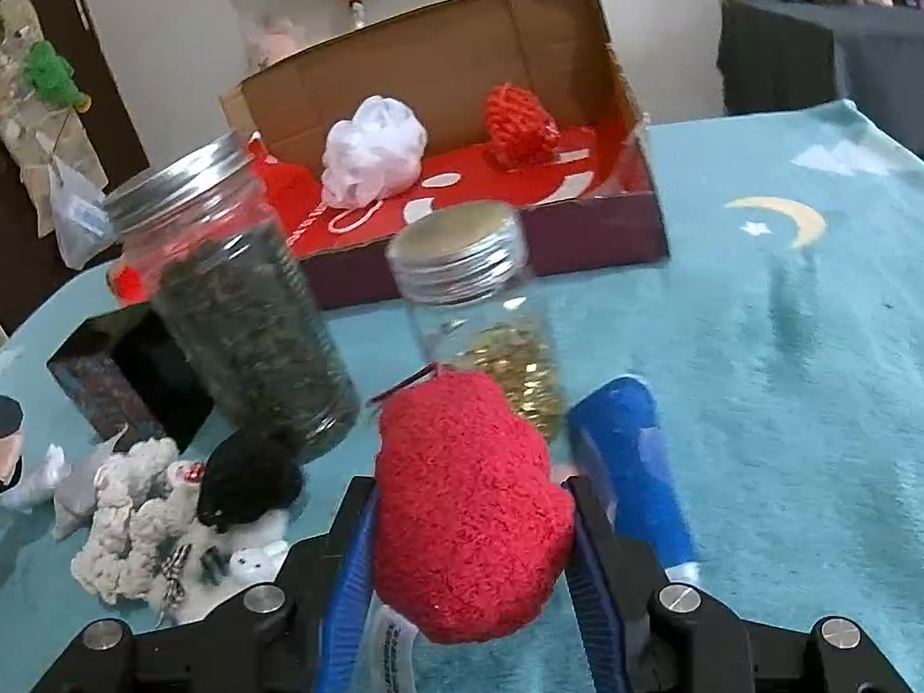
The fuzzy red plush seen at (x=473, y=522) is at a depth of ten centimetres.
The fuzzy red plush seen at (x=473, y=522) measures four centimetres across.
Of the box seen at (x=588, y=210) and the black plush seen at (x=249, y=477), the one nearer the lens is the black plush.
The direct distance between the fuzzy red plush seen at (x=473, y=522) and the black plush seen at (x=249, y=477) works out to eleven centimetres.
